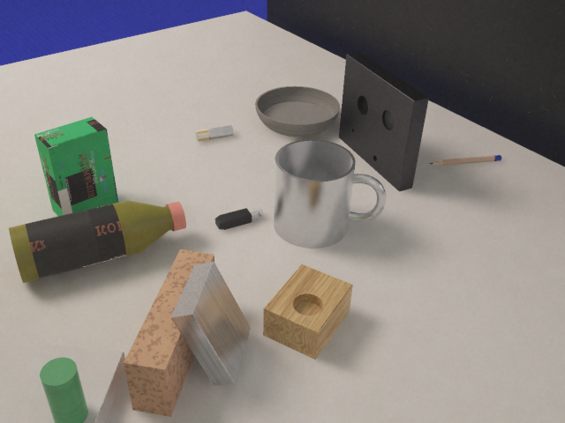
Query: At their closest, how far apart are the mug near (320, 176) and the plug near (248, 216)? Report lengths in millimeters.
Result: 13 millimetres.
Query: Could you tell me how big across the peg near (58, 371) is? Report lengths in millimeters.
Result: 25 millimetres.
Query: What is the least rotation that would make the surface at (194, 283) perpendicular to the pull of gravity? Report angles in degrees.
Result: 23 degrees.
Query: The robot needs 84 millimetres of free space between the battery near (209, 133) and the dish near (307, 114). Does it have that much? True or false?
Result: False.
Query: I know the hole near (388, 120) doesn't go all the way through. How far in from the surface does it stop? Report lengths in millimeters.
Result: 4 millimetres.
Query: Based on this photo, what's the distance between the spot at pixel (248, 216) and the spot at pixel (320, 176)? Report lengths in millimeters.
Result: 93 millimetres.
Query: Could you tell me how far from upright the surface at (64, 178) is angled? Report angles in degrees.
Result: 0 degrees.
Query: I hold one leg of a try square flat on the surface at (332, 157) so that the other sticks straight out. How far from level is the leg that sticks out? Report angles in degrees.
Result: 0 degrees.
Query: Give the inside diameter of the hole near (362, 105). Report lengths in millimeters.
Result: 24 millimetres.
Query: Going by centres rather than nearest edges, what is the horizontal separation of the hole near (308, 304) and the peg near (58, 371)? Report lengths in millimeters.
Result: 210 millimetres.
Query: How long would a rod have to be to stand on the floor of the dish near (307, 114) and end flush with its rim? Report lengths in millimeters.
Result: 20 millimetres.
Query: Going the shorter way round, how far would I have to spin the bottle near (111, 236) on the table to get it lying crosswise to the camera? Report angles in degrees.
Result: 25 degrees.
